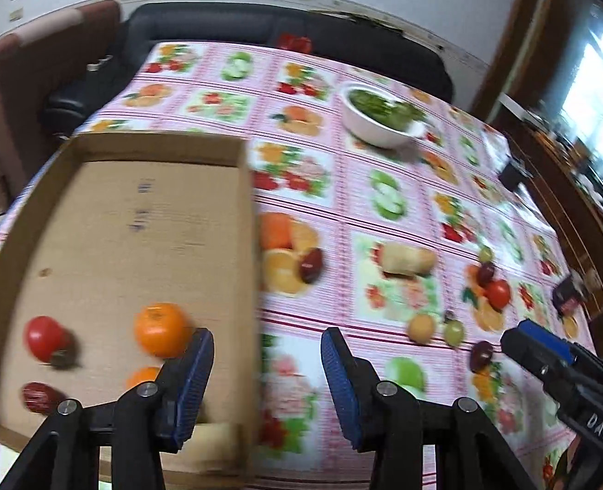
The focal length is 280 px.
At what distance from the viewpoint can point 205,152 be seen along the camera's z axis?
0.911 ft

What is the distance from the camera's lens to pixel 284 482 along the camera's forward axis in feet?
0.44

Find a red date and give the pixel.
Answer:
[39, 397]

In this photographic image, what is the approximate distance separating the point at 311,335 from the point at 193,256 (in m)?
0.11

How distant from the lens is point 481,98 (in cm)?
128.1

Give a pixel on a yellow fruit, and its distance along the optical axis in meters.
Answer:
[421,326], 0.214 meters

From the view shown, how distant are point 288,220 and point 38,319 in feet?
0.75

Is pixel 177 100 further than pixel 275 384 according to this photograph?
Yes

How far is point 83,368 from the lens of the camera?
0.14 m

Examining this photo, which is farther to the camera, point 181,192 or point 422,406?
point 181,192

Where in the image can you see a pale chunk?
(212, 438)

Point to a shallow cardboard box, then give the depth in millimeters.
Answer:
[120,245], 201 millimeters

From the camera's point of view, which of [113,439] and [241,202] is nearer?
[113,439]

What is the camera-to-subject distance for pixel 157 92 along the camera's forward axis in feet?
1.22

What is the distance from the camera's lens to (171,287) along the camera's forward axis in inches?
7.62

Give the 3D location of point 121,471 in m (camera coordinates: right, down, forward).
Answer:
(-0.037, 0.049, 0.037)

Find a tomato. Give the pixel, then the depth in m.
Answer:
[44,338], 0.115 m

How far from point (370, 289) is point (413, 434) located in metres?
0.20

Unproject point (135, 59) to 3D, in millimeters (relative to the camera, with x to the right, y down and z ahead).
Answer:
(-822, -1002, 1059)

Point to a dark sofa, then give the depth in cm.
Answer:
(281,24), 108.7 cm

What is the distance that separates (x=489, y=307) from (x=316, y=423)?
0.24 m

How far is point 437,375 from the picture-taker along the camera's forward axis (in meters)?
0.21

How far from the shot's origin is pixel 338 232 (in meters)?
0.28
